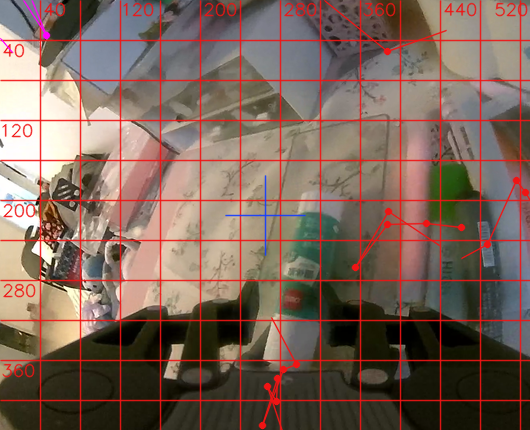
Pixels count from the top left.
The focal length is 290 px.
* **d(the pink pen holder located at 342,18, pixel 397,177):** 17.2 cm
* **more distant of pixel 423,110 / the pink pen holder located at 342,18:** the pink pen holder located at 342,18
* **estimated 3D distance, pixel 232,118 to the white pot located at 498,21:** 25.6 cm
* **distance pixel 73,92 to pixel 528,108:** 39.0 cm
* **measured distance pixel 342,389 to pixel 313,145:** 21.8 cm
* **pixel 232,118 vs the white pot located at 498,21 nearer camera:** the white pot located at 498,21
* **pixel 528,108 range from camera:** 12.2 cm
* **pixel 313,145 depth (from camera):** 24.6 cm
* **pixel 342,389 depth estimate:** 5.1 cm
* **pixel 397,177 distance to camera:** 18.6 cm
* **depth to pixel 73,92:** 24.6 cm
